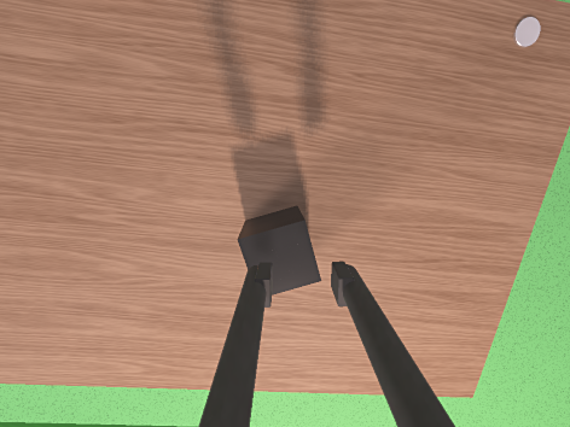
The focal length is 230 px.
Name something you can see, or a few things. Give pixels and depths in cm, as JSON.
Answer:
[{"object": "coin", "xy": [527, 31], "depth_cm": 17.2}, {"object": "cube", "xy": [280, 247], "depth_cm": 15.6}]

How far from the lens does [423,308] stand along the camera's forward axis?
230mm

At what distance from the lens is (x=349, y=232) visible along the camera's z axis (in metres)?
0.21

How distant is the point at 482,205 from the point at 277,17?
23.5 cm

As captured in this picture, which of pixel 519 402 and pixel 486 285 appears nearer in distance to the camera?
pixel 486 285

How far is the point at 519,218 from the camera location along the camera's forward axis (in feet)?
0.70

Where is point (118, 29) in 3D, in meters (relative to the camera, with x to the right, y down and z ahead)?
(-0.118, -0.131, 0.159)

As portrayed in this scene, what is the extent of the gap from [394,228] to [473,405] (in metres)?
0.25

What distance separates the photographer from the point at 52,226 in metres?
0.19

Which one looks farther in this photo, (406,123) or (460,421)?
(460,421)

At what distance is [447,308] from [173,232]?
275mm

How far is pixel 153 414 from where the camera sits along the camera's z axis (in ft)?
0.80

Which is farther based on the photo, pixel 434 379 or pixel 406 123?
pixel 434 379

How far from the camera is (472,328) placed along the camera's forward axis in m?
0.24

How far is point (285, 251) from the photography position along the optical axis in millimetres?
157

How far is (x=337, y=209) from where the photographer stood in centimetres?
20.0

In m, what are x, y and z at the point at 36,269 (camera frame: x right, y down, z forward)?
(-0.213, 0.048, 0.199)

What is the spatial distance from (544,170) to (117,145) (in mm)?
365
